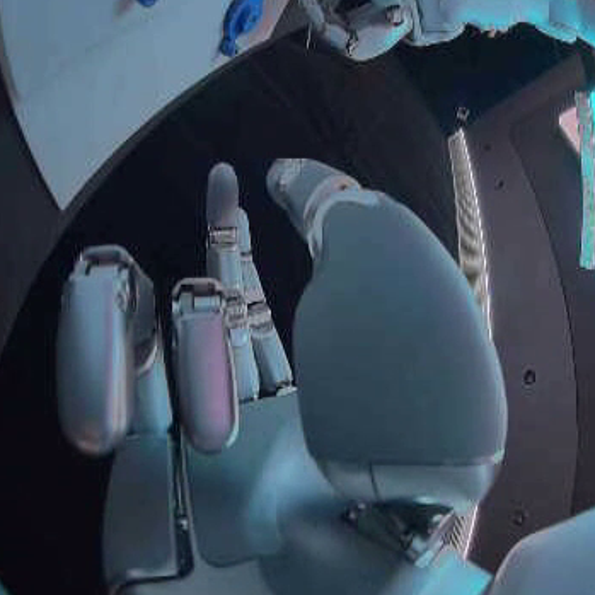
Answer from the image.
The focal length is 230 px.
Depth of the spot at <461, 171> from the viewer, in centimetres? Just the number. 208.5
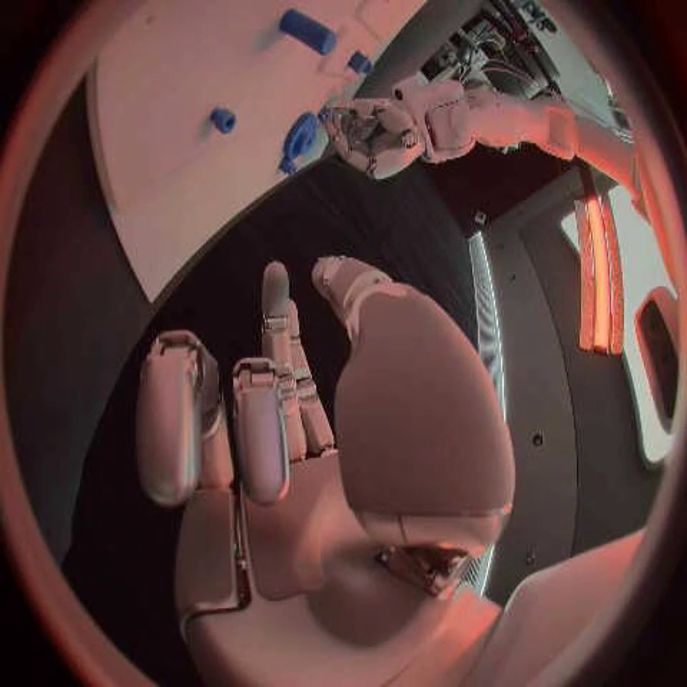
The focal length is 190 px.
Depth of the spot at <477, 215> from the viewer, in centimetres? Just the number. 225.7
